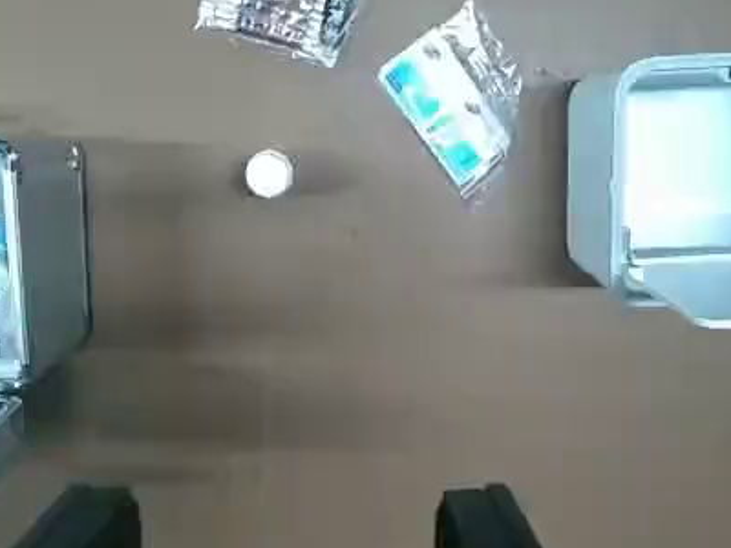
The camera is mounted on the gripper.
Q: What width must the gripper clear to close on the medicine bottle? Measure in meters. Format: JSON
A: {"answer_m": 0.032}
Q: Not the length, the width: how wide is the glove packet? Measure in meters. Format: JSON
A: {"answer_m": 0.088}
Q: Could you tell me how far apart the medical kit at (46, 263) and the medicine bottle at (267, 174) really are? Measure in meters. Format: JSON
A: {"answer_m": 0.165}
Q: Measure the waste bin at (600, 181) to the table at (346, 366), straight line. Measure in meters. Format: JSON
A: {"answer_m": 0.239}
